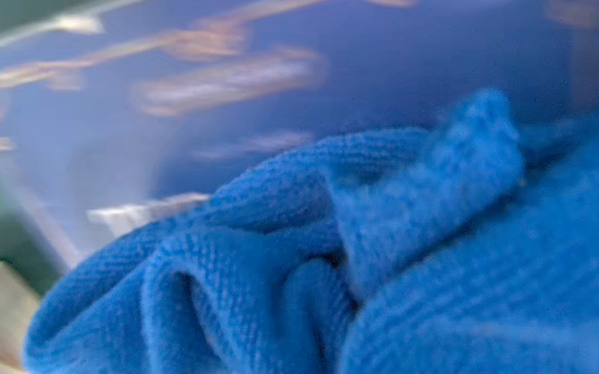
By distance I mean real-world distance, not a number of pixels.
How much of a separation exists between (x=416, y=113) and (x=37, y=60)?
8.2 cm

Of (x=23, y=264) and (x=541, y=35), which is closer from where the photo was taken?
(x=541, y=35)

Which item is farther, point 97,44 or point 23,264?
point 23,264

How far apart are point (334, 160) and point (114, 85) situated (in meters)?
0.050

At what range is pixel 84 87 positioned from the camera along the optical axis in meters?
0.082

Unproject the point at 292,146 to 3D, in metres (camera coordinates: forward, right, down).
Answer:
(0.080, -0.001, -0.009)

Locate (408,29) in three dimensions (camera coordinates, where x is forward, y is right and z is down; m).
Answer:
(0.062, 0.020, -0.027)

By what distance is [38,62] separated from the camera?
3.20 inches

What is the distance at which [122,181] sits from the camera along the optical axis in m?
0.095

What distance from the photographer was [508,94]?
0.215 ft

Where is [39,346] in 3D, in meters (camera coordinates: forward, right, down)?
(0.090, -0.058, 0.033)

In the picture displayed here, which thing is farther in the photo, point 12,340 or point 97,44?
point 12,340

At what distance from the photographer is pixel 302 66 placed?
70mm

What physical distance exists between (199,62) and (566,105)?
7.3 cm

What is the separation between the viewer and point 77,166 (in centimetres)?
9.6

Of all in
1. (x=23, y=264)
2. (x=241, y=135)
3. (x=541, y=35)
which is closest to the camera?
(x=541, y=35)

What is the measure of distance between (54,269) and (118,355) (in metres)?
0.063

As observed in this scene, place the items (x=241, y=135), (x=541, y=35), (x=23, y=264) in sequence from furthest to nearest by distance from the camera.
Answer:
(x=23, y=264) → (x=241, y=135) → (x=541, y=35)

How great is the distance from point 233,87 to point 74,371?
0.067 metres

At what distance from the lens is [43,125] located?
9.1cm

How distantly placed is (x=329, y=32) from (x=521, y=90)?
38mm

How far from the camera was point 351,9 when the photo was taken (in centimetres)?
6.2

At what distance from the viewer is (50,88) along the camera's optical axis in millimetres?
84
